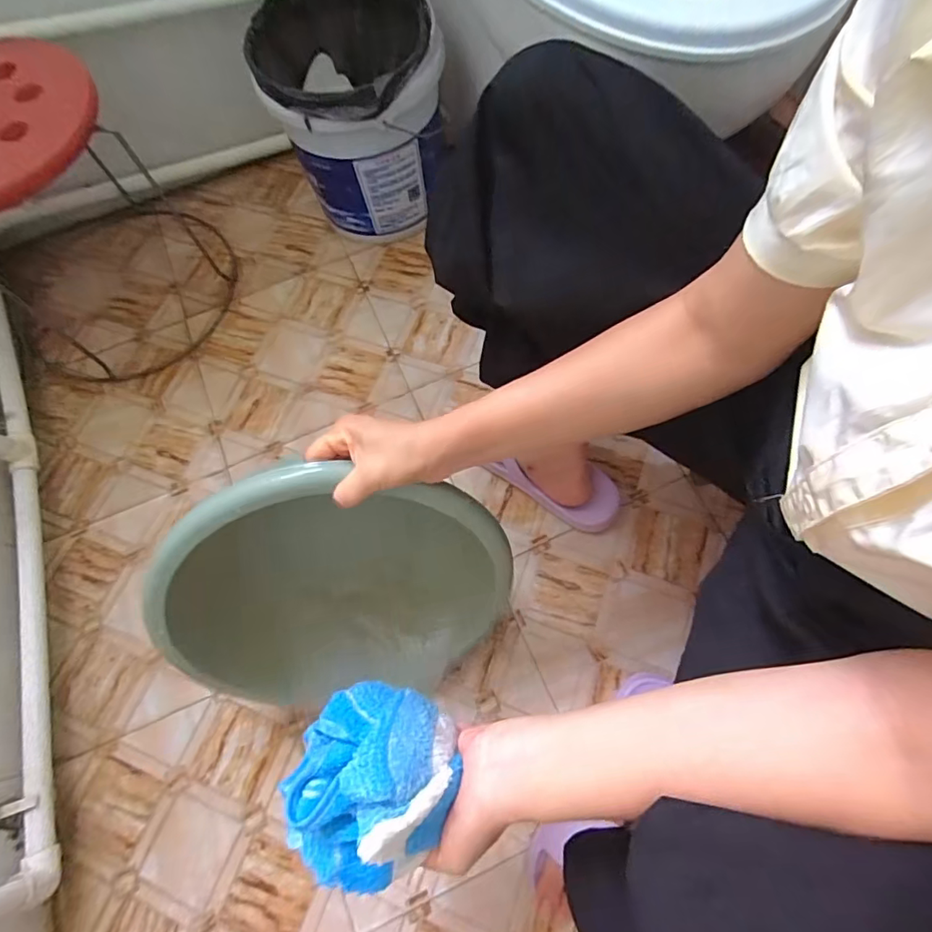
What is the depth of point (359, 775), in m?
0.29
